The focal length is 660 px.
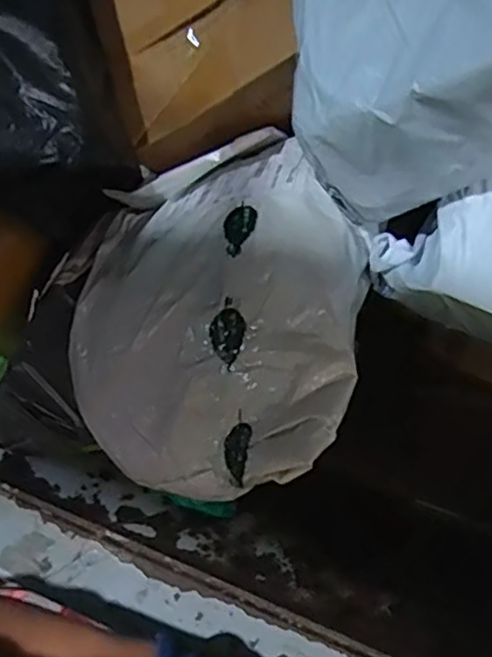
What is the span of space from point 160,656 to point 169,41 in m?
0.49

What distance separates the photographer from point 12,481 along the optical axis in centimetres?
58.8

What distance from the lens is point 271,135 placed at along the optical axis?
0.55 metres

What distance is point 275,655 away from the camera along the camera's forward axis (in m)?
0.50

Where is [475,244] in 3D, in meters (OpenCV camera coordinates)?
(0.166, -0.060, 0.473)

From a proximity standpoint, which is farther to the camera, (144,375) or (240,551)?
(240,551)

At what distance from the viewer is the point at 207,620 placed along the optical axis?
0.52 meters

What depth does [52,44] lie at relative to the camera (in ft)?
1.70

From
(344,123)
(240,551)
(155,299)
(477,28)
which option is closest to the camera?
(477,28)

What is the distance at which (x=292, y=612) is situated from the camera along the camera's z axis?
0.53 metres

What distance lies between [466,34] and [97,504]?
0.46 meters

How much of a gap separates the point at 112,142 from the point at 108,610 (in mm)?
369

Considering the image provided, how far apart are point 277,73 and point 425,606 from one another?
47.0 centimetres

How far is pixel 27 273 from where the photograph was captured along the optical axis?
2.181ft

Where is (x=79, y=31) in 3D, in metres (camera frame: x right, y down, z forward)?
(-0.139, -0.247, 0.561)

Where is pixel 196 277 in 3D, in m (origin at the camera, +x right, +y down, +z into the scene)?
(-0.037, -0.038, 0.492)

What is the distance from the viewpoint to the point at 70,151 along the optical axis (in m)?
0.49

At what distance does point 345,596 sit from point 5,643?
0.919 ft

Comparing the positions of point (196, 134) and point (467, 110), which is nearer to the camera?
point (467, 110)

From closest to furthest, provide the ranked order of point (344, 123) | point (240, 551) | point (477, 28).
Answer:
point (477, 28), point (344, 123), point (240, 551)

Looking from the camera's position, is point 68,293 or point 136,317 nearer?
point 136,317

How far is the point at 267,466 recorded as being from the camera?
0.39 meters

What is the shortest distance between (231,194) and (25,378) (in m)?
0.23
